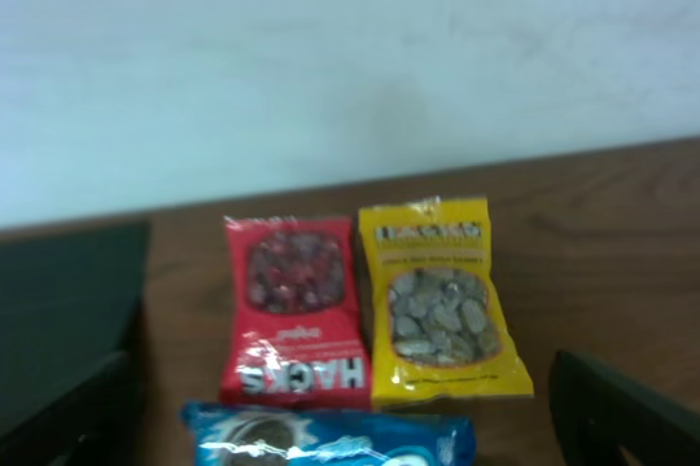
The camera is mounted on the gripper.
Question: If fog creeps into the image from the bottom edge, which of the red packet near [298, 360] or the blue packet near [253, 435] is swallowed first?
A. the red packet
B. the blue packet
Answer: B

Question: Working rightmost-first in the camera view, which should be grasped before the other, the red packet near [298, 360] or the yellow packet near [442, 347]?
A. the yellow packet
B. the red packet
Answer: A

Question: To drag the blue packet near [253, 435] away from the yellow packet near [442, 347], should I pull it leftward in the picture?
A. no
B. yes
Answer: B

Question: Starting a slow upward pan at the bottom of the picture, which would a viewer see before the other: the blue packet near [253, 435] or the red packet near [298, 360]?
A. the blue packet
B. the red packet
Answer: A

